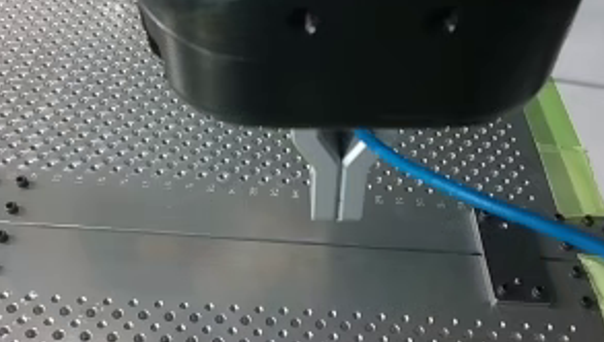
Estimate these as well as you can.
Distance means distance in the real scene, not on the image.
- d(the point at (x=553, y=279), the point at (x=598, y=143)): 0.204 m.
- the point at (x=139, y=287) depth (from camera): 0.505 m.
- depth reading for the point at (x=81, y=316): 0.483 m.
